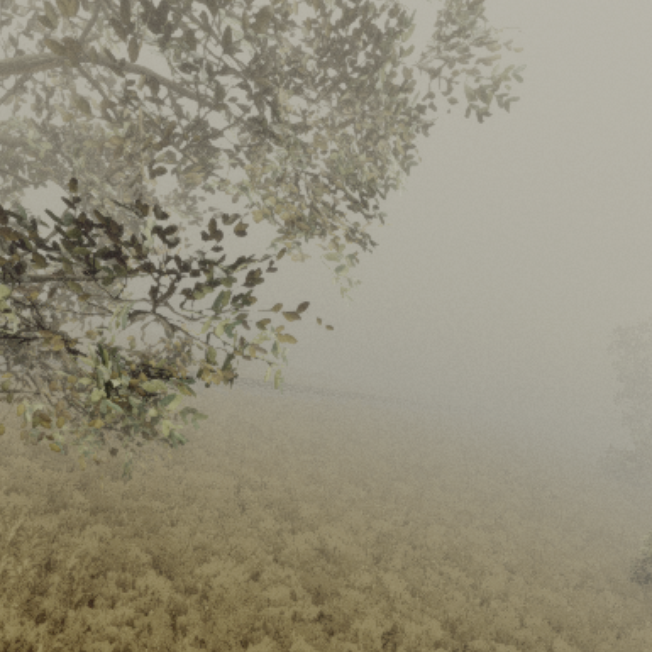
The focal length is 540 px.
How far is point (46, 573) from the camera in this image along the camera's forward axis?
856cm

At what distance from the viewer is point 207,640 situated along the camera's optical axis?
26.1ft

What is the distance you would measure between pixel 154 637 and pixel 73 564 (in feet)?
8.12

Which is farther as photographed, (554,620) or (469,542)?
(469,542)

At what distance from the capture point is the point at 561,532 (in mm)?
19621

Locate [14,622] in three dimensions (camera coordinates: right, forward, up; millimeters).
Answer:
(-3982, 6350, -3796)

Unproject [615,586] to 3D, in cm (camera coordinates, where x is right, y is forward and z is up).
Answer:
(808, 1461, -735)

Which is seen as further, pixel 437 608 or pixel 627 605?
pixel 627 605

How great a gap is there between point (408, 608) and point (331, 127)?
29.3 ft

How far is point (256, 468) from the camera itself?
16982 mm

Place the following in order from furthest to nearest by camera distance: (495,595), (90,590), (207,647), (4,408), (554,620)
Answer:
(4,408), (495,595), (554,620), (90,590), (207,647)

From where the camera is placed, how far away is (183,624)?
315 inches

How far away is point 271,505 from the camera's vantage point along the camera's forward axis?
46.8 feet

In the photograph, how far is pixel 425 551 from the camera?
43.7ft

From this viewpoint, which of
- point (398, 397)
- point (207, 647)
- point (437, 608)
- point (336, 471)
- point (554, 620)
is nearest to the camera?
point (207, 647)

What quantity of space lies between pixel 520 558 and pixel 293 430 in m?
11.5

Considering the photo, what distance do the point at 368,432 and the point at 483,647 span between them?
20416 mm

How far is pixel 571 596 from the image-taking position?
13.0 metres

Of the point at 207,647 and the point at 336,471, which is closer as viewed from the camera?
the point at 207,647

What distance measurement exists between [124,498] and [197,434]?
6908 millimetres

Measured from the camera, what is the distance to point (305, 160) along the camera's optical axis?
24.8 feet

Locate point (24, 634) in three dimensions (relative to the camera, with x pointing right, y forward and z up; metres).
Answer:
(-3.76, 6.18, -3.85)
